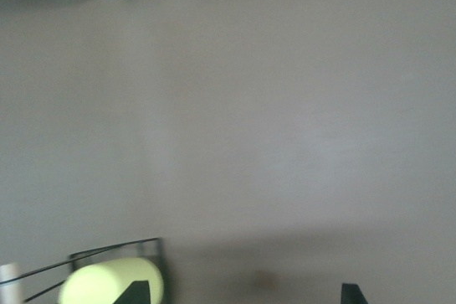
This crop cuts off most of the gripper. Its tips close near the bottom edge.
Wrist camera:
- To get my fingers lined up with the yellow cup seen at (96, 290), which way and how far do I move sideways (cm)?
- Left 15.2 cm
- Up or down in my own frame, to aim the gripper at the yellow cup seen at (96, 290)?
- Down
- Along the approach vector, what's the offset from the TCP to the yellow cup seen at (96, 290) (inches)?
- 5.3 in
